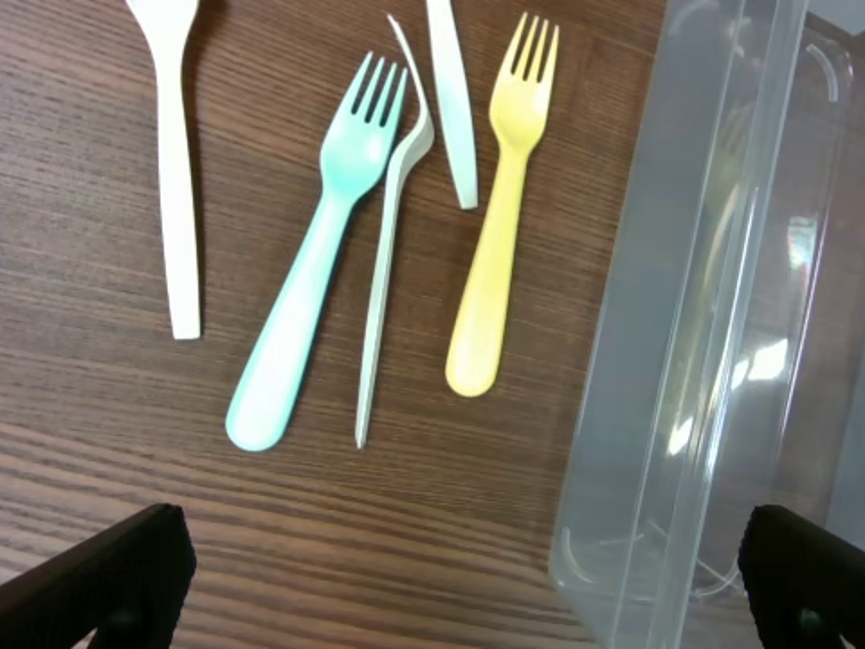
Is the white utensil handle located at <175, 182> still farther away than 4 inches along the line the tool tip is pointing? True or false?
true
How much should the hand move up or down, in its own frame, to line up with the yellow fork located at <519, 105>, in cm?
4.7 centimetres up
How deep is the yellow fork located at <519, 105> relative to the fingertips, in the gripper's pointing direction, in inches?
7.7 inches
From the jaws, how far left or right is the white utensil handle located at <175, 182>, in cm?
10.9 centimetres left
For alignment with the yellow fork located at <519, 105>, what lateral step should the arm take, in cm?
2.1 centimetres right
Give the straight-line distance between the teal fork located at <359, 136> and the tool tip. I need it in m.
0.179 metres
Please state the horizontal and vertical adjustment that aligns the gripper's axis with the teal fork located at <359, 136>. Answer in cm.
4.4 centimetres left / 3.8 centimetres up
